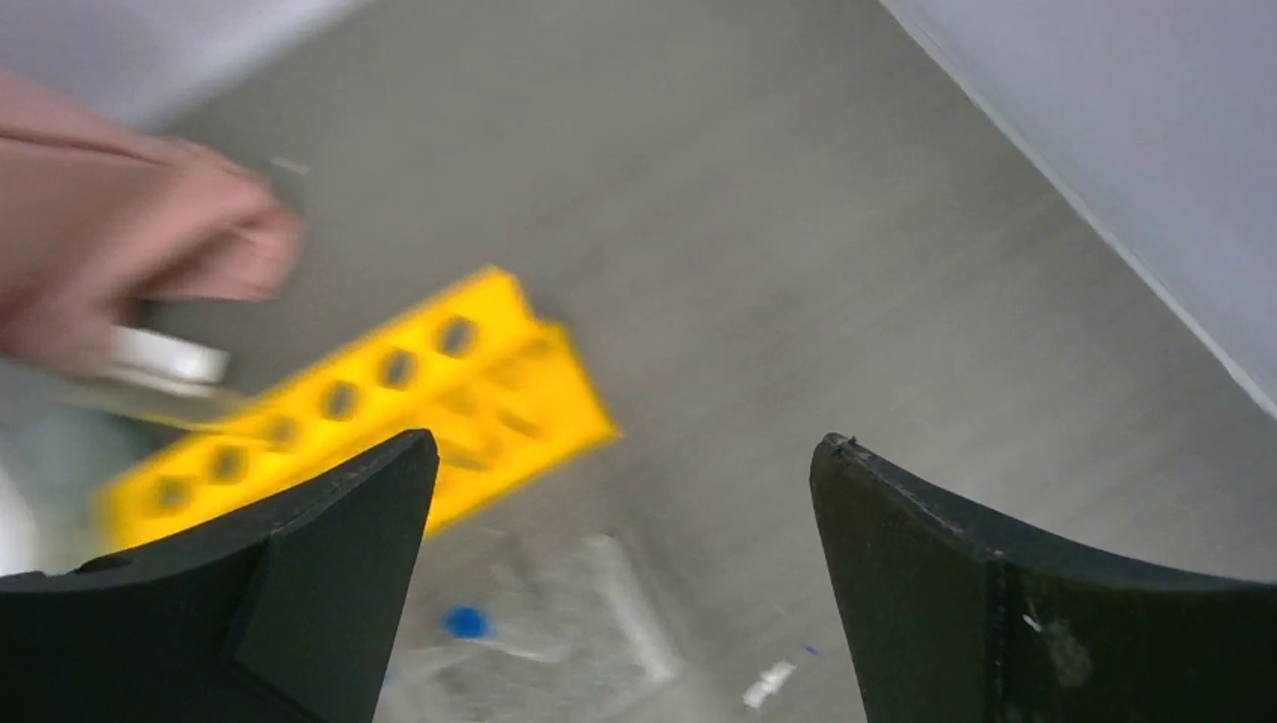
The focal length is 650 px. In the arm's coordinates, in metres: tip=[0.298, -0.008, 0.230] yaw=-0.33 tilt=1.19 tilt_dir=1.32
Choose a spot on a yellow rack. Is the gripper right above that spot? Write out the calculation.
Yellow rack: at (467, 369)
Spot straight below the gripper: (703, 521)
Offset right in the image ≈ -0.098 m
Offset up in the image ≈ 0.064 m
Image right, in the arm's axes = (cos(yaw), sin(yaw)) = (cos(-0.33), sin(-0.33)) = (0.946, -0.324)
Image up, in the arm's axes = (-sin(yaw), cos(yaw)) = (0.324, 0.946)
Move = offset right × image right + offset up × image up = -0.098 × (0.946, -0.324) + 0.064 × (0.324, 0.946) = (-0.072, 0.092) m
Target = tip + move = (0.298, -0.008) + (-0.072, 0.092) = (0.226, 0.084) m
Distance to move = √((-0.072)² + 0.092²) = 0.117 m
Lined up (within 0.02 m)? 0.117 ≥ 0.02, so no
